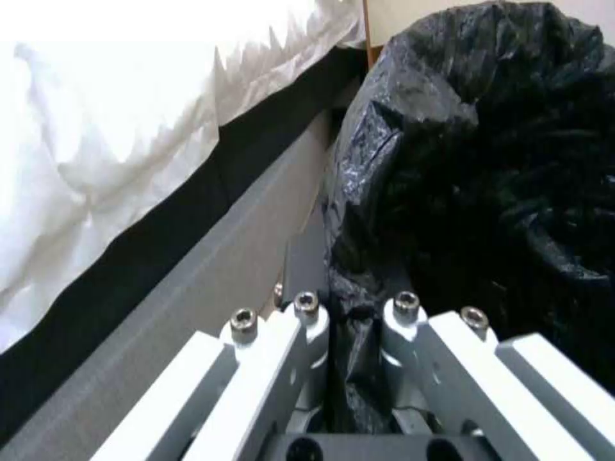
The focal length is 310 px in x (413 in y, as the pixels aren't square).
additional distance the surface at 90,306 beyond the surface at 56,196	6.8 cm
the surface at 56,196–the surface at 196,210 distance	22.3 cm
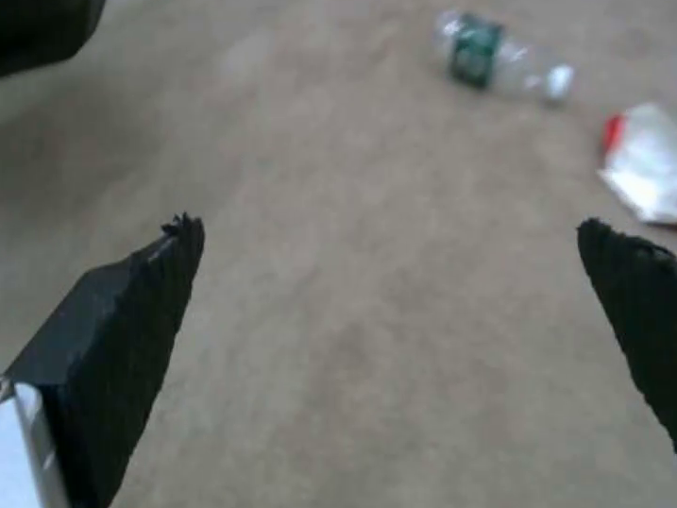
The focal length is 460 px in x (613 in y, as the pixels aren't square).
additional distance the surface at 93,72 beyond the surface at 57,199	12.3 cm
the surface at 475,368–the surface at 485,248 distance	10.5 cm
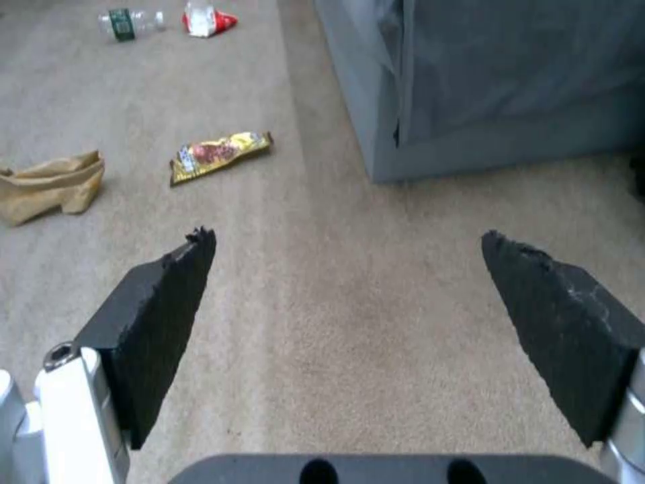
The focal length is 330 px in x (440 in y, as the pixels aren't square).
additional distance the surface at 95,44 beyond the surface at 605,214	43.5 cm
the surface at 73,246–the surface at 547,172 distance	84.4 cm
